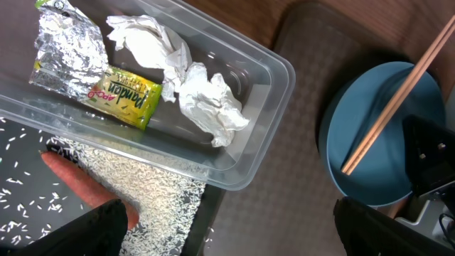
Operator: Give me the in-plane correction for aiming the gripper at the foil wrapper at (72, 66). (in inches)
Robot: Left: 6.5 inches; up: 1.0 inches.
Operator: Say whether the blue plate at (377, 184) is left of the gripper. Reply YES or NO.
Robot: NO.
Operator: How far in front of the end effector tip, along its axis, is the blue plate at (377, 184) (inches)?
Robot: 8.4 inches.
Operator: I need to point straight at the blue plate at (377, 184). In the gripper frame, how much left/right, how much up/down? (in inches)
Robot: Right: 9.1 inches; down: 6.5 inches.
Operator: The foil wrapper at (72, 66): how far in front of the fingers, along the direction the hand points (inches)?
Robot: 6.8 inches.
